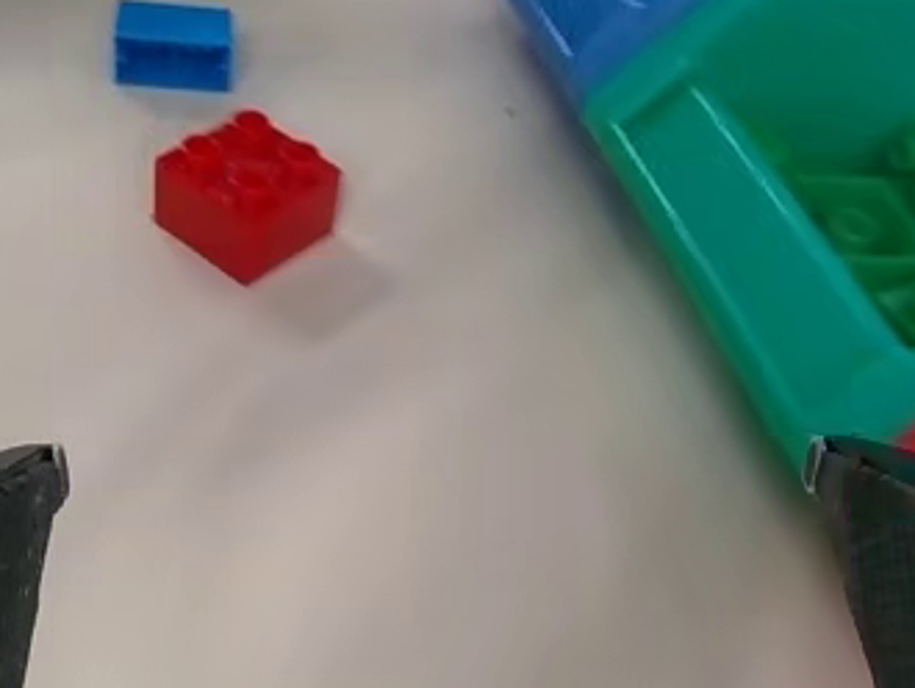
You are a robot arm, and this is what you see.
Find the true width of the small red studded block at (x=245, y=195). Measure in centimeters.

Approximately 3.9 cm.

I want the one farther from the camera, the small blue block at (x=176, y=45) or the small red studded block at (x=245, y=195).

The small blue block, it's more distant.

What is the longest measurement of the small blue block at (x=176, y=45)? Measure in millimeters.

I make the small blue block at (x=176, y=45) about 32 mm.

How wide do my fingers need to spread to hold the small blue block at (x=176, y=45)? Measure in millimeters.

Probably around 23 mm.

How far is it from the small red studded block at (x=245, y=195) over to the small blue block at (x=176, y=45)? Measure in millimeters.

Roughly 73 mm in a straight line.

